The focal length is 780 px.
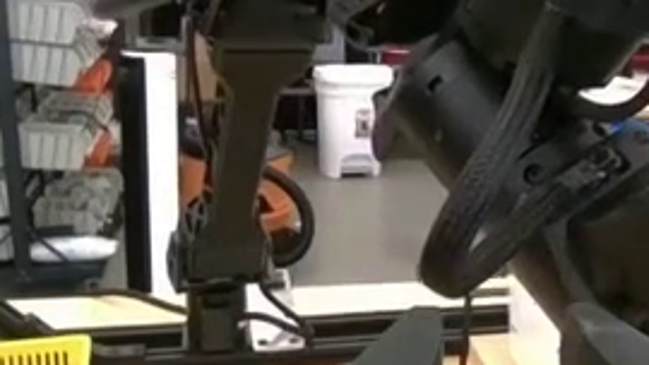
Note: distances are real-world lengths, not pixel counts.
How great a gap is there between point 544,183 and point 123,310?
2.217 feet

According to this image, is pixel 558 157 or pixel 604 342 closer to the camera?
pixel 604 342

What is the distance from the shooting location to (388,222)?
11.451ft

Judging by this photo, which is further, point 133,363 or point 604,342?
point 133,363

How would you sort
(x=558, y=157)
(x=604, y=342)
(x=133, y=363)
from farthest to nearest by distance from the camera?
(x=133, y=363), (x=558, y=157), (x=604, y=342)

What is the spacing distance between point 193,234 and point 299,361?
0.549 ft

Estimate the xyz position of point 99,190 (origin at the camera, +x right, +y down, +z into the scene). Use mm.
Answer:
(-808, 34, 2962)

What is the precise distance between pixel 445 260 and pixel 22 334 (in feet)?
1.887

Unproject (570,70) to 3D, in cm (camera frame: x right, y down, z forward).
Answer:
(7.3, -3.3, 22.3)

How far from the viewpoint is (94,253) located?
2.818 m

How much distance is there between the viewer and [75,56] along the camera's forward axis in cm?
263.1

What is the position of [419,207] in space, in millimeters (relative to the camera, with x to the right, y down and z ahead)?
(460, 122, 3669)

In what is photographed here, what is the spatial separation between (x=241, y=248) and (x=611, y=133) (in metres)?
0.493

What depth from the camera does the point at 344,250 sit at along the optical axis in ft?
10.445

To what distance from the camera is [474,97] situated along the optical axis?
0.254 m

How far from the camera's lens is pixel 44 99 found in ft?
9.158

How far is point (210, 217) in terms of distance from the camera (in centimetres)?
65.7

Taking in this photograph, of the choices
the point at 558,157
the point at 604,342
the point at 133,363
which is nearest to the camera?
the point at 604,342

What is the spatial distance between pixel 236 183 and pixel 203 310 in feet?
0.545

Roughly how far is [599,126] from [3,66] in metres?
2.529

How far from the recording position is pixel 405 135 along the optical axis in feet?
0.918

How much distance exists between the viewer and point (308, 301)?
0.850 metres
